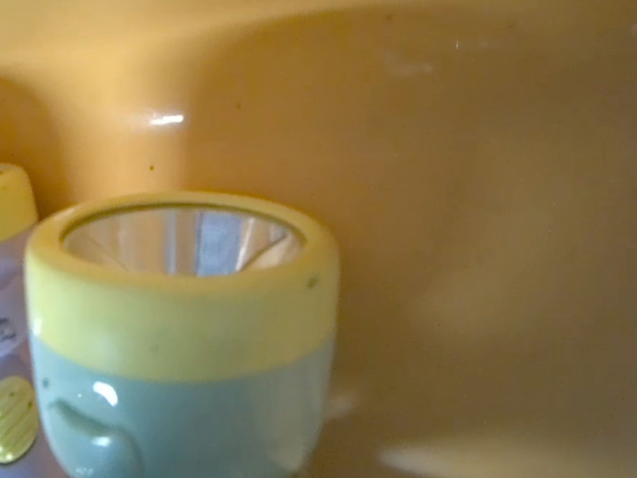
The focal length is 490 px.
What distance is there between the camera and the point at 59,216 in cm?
7.6

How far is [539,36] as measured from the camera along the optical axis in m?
0.074

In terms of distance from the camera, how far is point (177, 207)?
86 mm

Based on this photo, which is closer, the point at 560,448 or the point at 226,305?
the point at 226,305

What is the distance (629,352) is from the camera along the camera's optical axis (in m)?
0.085

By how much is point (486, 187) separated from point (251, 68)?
1.52 inches

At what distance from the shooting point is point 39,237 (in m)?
0.069

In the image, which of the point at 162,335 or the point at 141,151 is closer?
the point at 162,335

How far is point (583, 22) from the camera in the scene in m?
0.073

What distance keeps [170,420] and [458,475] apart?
0.181 feet

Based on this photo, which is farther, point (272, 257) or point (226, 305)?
point (272, 257)

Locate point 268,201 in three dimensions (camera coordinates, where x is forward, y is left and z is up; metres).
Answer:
(0.089, 0.009, 0.006)

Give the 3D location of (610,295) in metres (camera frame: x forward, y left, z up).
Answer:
(0.083, -0.038, -0.007)

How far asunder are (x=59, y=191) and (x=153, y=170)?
0.072 ft

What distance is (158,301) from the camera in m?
0.059

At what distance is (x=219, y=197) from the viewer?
0.087 m

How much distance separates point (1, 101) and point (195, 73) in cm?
3.8

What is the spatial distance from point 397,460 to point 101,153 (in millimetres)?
76

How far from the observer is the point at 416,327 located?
0.091 meters

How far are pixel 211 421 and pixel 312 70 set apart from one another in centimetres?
5.1

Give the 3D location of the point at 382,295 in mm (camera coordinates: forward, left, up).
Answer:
(90, -9, -9)
